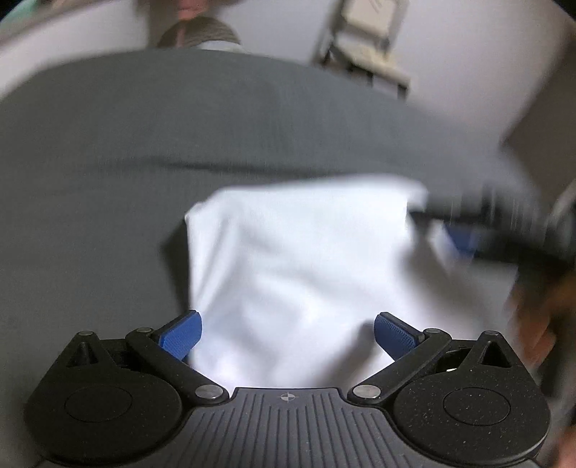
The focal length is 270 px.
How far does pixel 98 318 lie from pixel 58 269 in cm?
4.8

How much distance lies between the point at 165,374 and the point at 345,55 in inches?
54.07

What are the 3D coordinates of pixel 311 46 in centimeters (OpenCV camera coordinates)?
(15.1, -121.5, 123.7)

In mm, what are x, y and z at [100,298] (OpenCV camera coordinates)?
(-109, 26, 131)

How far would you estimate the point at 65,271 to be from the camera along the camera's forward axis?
13.1cm

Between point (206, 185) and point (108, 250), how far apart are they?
0.09 meters

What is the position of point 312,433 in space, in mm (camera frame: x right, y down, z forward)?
(6, 39, 50)

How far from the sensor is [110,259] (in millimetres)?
145

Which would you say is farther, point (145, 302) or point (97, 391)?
point (145, 302)

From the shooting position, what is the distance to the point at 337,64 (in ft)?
3.83

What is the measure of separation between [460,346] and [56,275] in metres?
0.22

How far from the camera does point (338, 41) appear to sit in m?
1.03

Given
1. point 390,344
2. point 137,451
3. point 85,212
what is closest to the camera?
point 137,451

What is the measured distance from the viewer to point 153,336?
93mm

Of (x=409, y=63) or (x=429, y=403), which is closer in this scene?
(x=429, y=403)

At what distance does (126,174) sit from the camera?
0.590 feet

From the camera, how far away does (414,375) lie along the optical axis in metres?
0.07

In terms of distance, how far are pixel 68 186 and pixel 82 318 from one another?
110 millimetres

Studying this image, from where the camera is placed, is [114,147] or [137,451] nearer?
[137,451]

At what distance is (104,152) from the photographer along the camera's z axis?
18.5cm

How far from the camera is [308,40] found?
120.0cm

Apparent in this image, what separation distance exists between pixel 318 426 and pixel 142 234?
0.16 metres

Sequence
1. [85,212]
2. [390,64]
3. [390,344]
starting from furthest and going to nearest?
[390,64] > [85,212] > [390,344]
